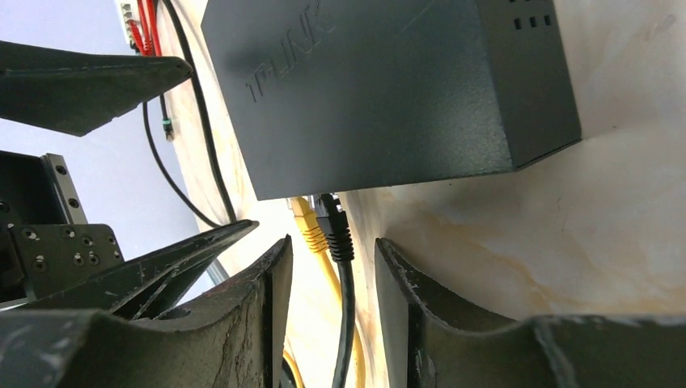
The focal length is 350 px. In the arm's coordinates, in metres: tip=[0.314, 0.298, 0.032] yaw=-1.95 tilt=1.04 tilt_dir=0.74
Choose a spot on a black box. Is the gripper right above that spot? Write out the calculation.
Black box: at (387, 92)
Where the gripper would land: (339, 242)
Gap right in the image ~ 0.040 m
Gap up in the image ~ 0.071 m
Image right, in the arm's axes = (cos(yaw), sin(yaw)) = (cos(-1.95), sin(-1.95)) = (-0.370, -0.929)
Image up, in the arm's axes = (-sin(yaw), cos(yaw)) = (0.929, -0.370)
Move = gap right * image right + gap up * image up = 0.040 * (-0.370, -0.929) + 0.071 * (0.929, -0.370) = (0.051, -0.063) m
Target = tip + move = (0.314, 0.298) + (0.051, -0.063) = (0.365, 0.235) m
Distance to move = sqrt(0.051**2 + (-0.063)**2) = 0.081 m
Lined up (within 0.02 m)? 0.081 >= 0.02, so no
